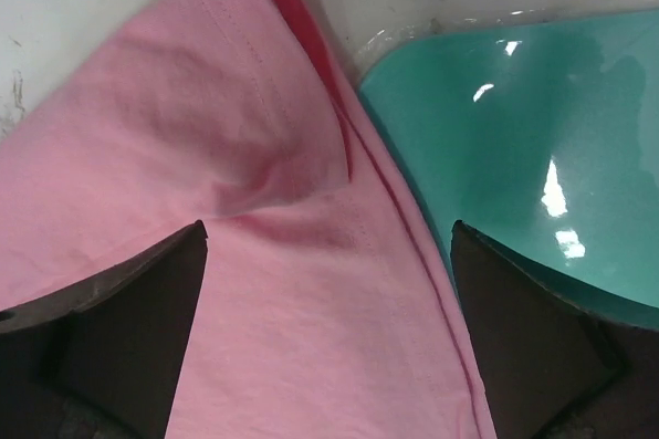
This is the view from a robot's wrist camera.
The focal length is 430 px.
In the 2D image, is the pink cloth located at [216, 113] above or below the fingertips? Above
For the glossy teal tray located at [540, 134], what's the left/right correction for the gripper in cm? 6.8 right
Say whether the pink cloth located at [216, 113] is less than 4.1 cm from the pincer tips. No
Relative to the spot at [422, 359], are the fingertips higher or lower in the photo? Higher
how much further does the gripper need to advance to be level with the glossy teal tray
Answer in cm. 1.8
